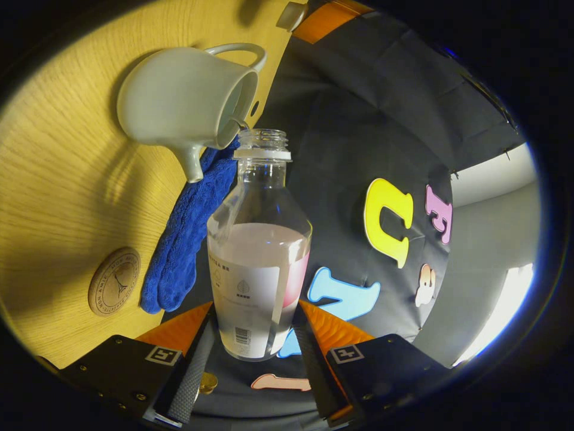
### Which is further into the scene, the spot at (226,175) or the folded blue towel at (186,239)? Answer in a sentence.
Of the two, the spot at (226,175) and the folded blue towel at (186,239), the farther is the spot at (226,175).

### Which is closer to where the photo was taken from, the teapot at (180,114) or the round wooden coaster at (113,282)? Answer in a sentence.
Between the teapot at (180,114) and the round wooden coaster at (113,282), the one closer to the camera is the teapot.

### Judging by depth only, is the spot at (243,218) nearer to the viewer than the spot at (344,306)? (yes/no)
yes

### More than 55 centimetres between the camera and the spot at (186,203)? (yes/no)
no

